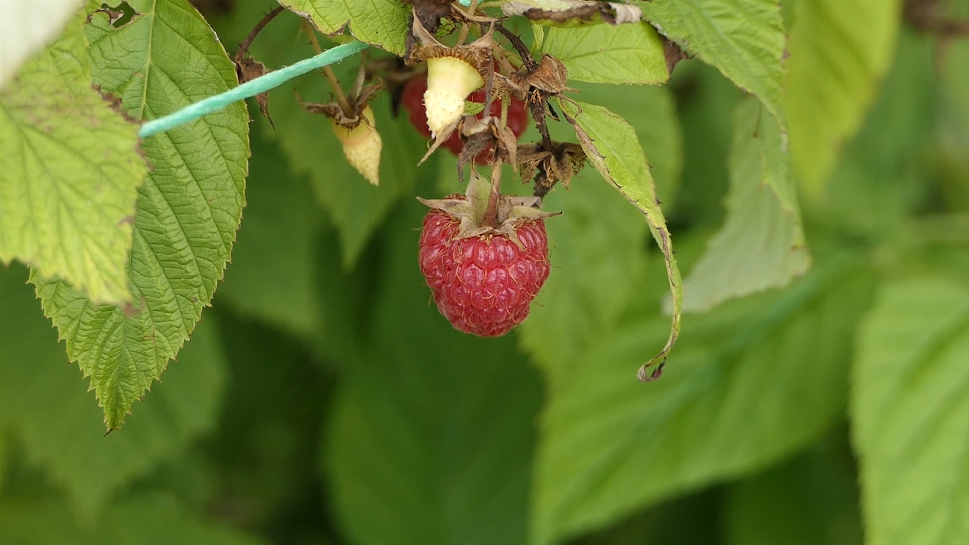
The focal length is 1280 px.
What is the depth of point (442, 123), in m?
0.193
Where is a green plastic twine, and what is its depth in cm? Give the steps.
Pixel: (250, 88)
Endpoints: (138, 135), (364, 44)
Span in pixels = sqrt((364 - 138)^2 + (135 - 44)^2) = 244 px
Actual span ≈ 3.8 cm
Depth = focal length * actual span / span in pixels = 1280 * 3.8 / 244 = 19.9 cm
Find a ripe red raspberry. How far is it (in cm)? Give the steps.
Pixel: (483, 273)
Endpoints: (421, 253), (538, 290)
Span in pixels = sqrt((538 - 421)^2 + (290 - 253)^2) = 123 px
Actual span ≈ 2.0 cm
Depth = focal length * actual span / span in pixels = 1280 * 2.0 / 123 = 20.8 cm
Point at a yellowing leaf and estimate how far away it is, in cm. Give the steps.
Pixel: (635, 187)
Endpoints: (598, 106), (676, 340)
Span in pixels = sqrt((676 - 598)^2 + (340 - 106)^2) = 247 px
Actual span ≈ 3.9 cm
Depth = focal length * actual span / span in pixels = 1280 * 3.9 / 247 = 20.2 cm
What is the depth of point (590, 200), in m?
0.301
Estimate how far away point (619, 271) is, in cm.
30.5
